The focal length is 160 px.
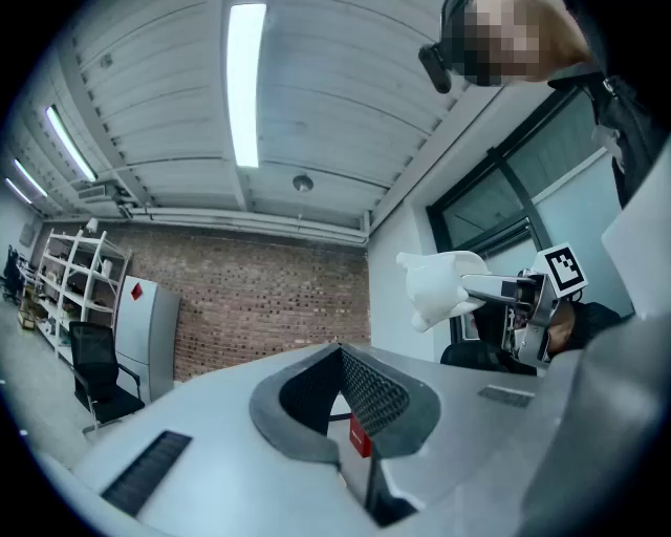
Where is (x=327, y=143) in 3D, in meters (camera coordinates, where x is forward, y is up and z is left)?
(1.263, 1.166, 0.084)

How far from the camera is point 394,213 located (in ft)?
6.22

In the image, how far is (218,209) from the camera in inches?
75.37

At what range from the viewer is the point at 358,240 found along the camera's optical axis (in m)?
2.24

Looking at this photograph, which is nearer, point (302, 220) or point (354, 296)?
point (302, 220)

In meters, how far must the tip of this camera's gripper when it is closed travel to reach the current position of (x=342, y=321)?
2.05

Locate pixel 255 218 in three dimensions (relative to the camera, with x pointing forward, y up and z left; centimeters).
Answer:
(174.7, 58.6, 98.1)

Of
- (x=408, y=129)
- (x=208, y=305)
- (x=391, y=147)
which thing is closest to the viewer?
(x=408, y=129)

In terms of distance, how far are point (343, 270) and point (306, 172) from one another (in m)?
1.38

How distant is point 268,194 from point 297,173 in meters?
0.53

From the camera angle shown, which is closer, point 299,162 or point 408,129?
point 408,129

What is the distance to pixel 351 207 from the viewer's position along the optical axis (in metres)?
2.15

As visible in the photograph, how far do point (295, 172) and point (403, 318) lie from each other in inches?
77.27

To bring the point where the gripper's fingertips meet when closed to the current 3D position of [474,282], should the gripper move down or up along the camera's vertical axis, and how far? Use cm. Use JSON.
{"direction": "up", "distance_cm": 3.3}

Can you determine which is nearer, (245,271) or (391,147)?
(391,147)

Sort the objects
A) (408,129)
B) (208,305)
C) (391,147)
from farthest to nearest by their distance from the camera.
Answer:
(208,305)
(391,147)
(408,129)

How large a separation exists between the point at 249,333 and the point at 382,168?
7.926 ft

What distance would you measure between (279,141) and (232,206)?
1.23 meters

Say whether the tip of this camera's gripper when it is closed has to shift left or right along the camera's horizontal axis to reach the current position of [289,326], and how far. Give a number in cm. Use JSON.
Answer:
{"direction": "left", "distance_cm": 58.1}

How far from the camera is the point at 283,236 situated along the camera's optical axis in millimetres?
2201

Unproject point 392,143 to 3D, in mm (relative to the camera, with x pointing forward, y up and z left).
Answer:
(1230, 1178, -531)

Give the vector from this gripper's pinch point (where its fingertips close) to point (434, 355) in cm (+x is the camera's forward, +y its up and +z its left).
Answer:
(95.5, -66.1, -78.5)

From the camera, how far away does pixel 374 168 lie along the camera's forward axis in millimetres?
1529

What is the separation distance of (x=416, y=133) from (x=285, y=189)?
155.4 cm

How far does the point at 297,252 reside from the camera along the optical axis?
2186mm

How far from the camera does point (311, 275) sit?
2.14 meters

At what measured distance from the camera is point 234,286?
1.78 meters
